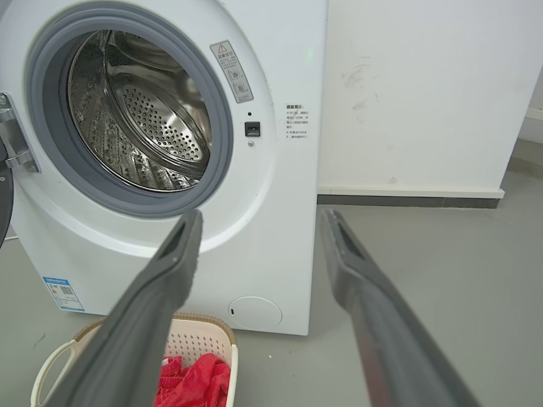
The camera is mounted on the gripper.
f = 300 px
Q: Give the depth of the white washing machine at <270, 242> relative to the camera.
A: ~21 inches
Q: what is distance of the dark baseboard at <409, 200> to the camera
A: ~44 inches
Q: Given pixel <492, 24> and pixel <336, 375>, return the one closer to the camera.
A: pixel <336, 375>
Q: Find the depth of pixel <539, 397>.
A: ~23 inches
